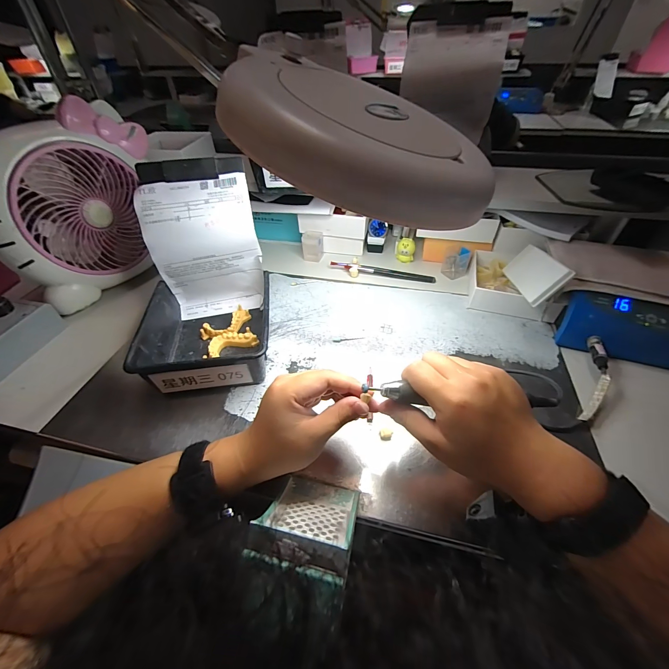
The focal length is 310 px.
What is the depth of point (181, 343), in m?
0.40
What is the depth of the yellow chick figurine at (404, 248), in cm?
59.1
